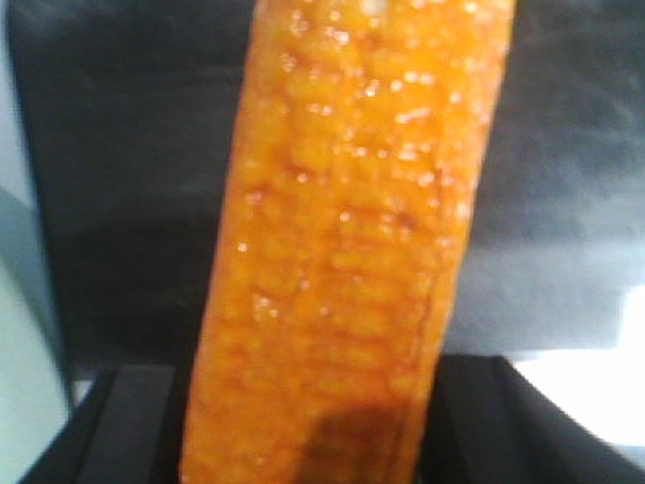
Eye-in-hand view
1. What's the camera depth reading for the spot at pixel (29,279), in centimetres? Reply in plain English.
Estimated at 16.5 centimetres.
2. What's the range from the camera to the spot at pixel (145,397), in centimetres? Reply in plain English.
10.3 centimetres, roughly.
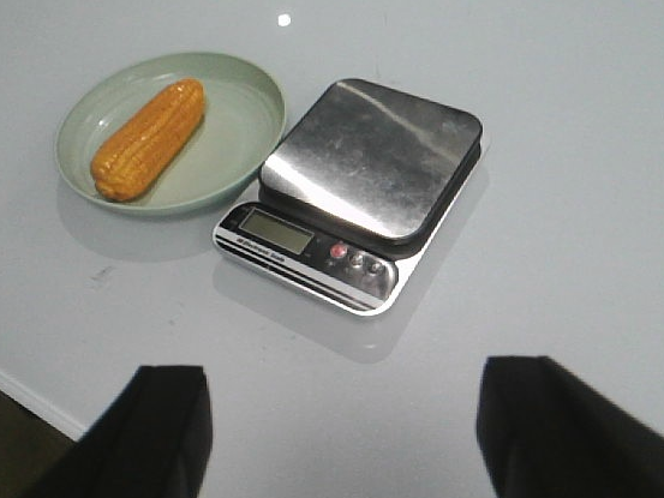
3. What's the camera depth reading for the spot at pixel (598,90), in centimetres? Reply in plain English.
Estimated at 53.5 centimetres.
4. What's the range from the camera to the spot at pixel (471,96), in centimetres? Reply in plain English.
54.2 centimetres, roughly.
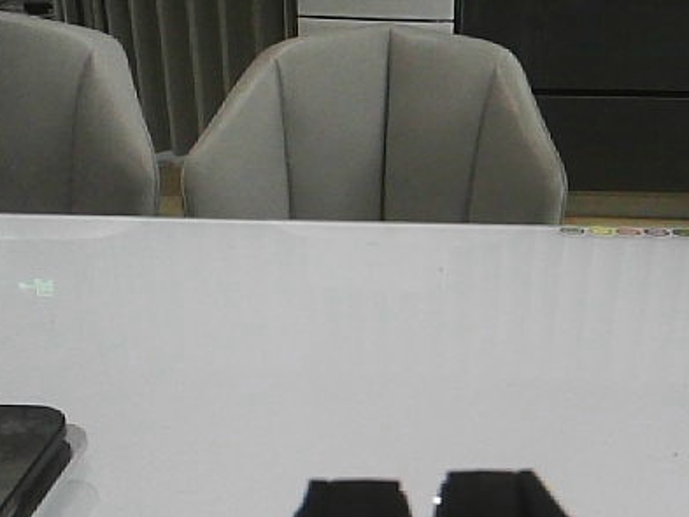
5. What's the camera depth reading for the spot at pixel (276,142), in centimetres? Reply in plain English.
Estimated at 115.0 centimetres.
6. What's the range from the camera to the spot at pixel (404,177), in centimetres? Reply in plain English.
116.2 centimetres, roughly.
